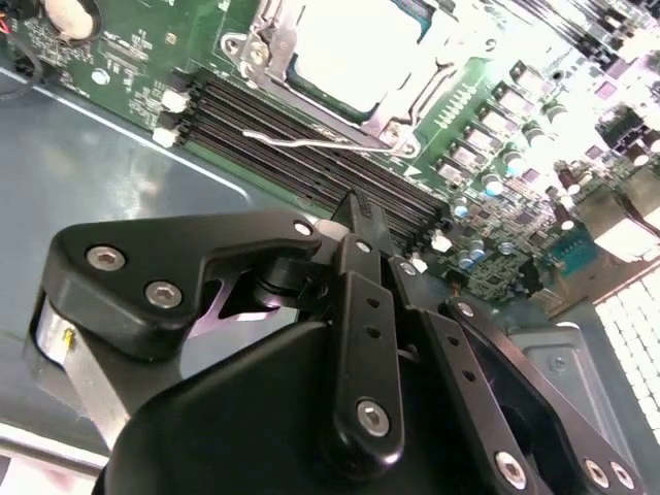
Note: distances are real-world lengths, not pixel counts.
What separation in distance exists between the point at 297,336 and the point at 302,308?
31mm

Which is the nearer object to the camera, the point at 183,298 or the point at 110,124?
the point at 183,298

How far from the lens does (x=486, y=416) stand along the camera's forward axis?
0.076 metres

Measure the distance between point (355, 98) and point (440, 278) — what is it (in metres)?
0.131

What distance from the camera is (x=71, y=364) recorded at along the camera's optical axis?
0.075 meters

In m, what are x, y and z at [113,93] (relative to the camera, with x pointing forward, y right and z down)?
(0.203, -0.108, -0.076)

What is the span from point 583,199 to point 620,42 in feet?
0.266

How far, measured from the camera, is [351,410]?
0.064 m

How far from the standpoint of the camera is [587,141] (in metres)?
0.188

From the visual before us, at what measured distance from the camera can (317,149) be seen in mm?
207

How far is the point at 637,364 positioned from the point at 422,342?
0.139 m

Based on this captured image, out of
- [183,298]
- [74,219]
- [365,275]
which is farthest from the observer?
[74,219]

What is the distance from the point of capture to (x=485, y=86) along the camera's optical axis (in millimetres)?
178

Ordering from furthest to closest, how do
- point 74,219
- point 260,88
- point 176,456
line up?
point 260,88 → point 74,219 → point 176,456

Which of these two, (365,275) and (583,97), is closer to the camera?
(365,275)

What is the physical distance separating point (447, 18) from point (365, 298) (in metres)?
0.124

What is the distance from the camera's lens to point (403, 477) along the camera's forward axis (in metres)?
0.065

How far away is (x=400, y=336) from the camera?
10.7 centimetres

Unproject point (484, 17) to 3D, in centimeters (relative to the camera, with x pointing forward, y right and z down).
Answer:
(15.9, 6.1, -9.0)

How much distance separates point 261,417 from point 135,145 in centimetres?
18.4

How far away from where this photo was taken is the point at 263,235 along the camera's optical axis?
0.104 m

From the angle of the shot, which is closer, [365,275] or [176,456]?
[176,456]

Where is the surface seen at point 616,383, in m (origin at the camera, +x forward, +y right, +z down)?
(0.179, 0.127, 0.062)
